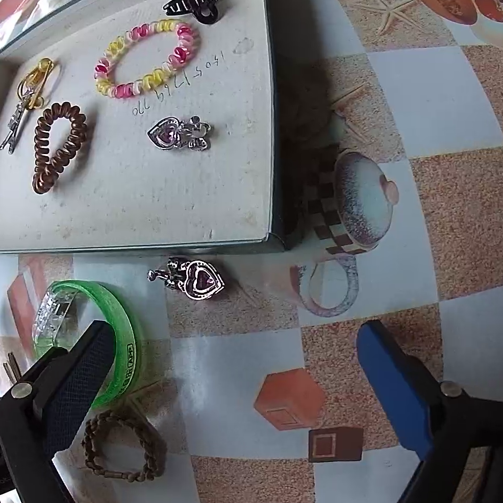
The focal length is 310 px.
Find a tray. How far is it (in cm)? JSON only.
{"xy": [125, 195], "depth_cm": 16.4}
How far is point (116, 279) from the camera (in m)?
0.16
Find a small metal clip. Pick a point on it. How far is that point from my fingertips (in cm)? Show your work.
Where the fingertips would meet: pixel (237, 324), depth ≈ 12.9 cm
Small metal clip: pixel (196, 280), depth ≈ 14.5 cm
Forward = object depth - fingertip depth = 14.5 - 12.9 = 1.6 cm
Right of the fingertips ≈ -1.9 cm
Down from the fingertips ≈ -1.7 cm
Distance = √(forward² + right² + down²) = √(1.6² + (-1.9)² + (-1.7)²) = 3.0 cm
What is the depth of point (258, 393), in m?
0.13
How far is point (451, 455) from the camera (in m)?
0.04
